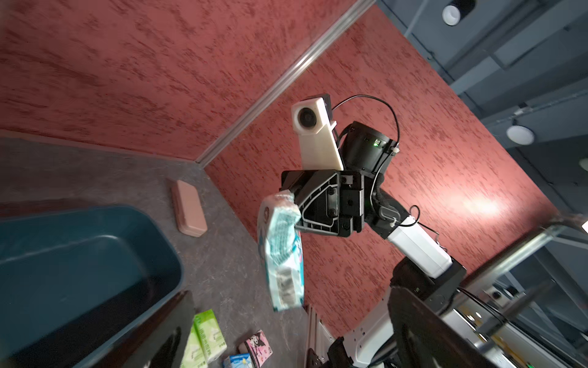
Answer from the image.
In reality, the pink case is 6.8 cm wide.
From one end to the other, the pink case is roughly 16.3 cm.
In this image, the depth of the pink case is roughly 54.1 cm.
